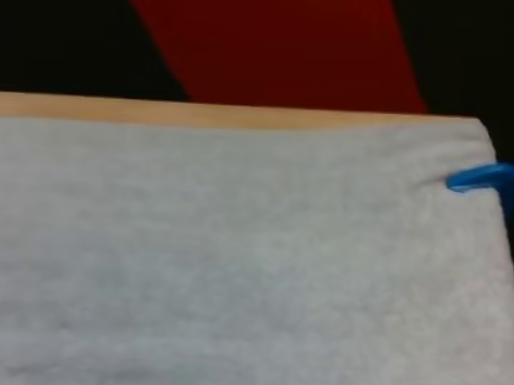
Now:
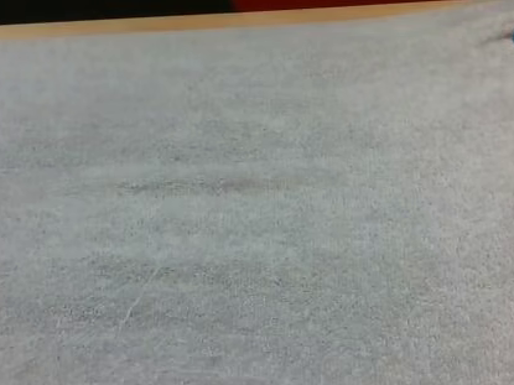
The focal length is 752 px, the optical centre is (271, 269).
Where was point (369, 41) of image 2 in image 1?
[292, 168]
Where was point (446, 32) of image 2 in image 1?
[375, 165]
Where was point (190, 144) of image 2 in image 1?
[79, 305]
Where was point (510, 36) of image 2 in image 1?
[443, 180]
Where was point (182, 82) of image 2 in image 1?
[76, 206]
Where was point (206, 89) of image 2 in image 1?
[103, 220]
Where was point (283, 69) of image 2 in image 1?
[193, 200]
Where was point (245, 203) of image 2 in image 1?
out of view
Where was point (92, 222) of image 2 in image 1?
out of view
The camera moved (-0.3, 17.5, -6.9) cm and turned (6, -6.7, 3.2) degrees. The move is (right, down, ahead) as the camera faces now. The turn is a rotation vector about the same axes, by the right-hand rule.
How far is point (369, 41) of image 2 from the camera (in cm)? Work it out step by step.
In image 1: (292, 168)
Lens distortion: small
With the camera's turn undone = (292, 168) rotated by (-6, 6.7, -3.2) degrees = (377, 243)
Disparity in y = 243 − 41 = 202 px
Pixels from centre = 243 − 269 = -26 px
Depth = (focal length × move down − pixels from centre × move ahead) / disparity = (752 × 17.5 − (-26) × (-6.9)) / 202 = (13160 − 179.4) / 202 = 12980.6 / 202 = 64.3 cm
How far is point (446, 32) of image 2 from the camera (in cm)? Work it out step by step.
In image 1: (375, 165)
Lens distortion: small
With the camera's turn undone = (375, 165) rotated by (-6, 6.7, -3.2) degrees = (461, 235)
Disparity in y = 235 − 32 = 203 px
Pixels from centre = 235 − 269 = -34 px
Depth = (focal length × move down − pixels from centre × move ahead) / disparity = (752 × 17.5 − (-34) × (-6.9)) / 203 = (13160 − 234.6) / 203 = 12925.4 / 203 = 63.7 cm
